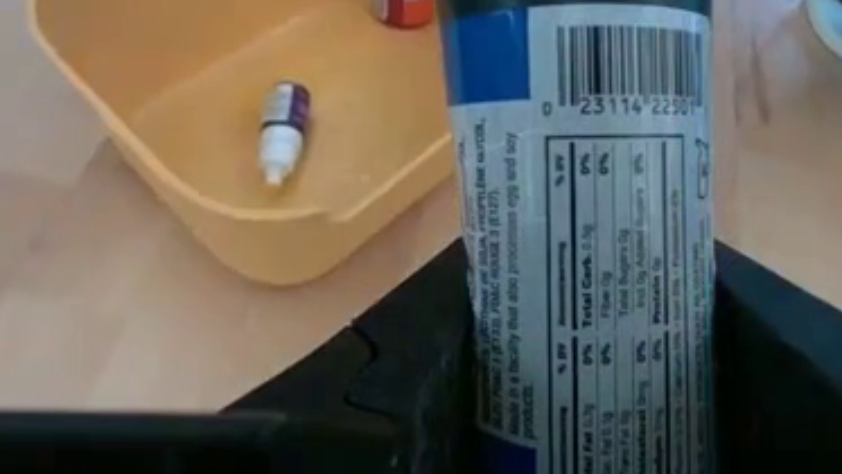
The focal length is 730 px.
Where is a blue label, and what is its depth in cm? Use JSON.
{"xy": [484, 39], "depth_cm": 8.5}
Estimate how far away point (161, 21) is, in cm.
30.9
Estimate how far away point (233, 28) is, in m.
0.340
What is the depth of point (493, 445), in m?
0.084
